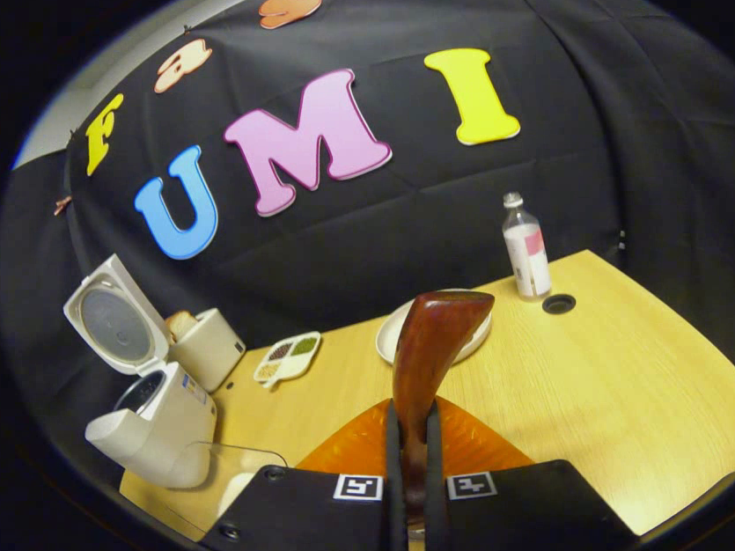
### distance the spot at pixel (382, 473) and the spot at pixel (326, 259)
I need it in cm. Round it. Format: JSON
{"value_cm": 63}

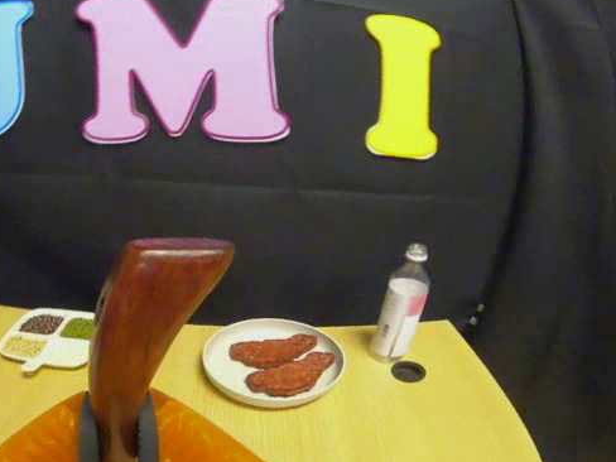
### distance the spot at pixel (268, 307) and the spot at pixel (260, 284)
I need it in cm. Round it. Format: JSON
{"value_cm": 6}

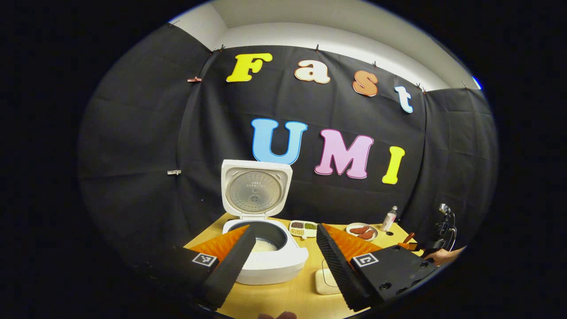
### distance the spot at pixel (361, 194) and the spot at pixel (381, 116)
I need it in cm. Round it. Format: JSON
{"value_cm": 62}

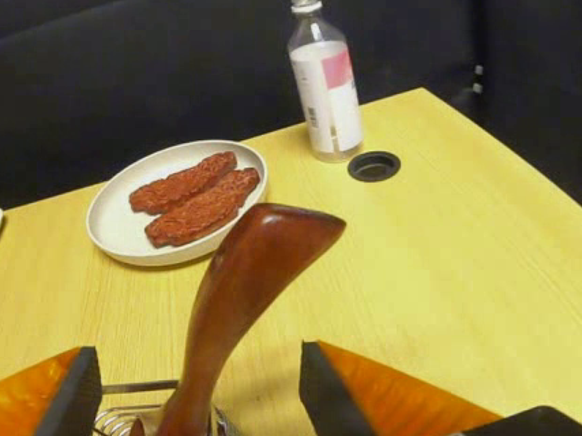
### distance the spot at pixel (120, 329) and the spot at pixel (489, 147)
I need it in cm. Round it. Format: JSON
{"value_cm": 40}

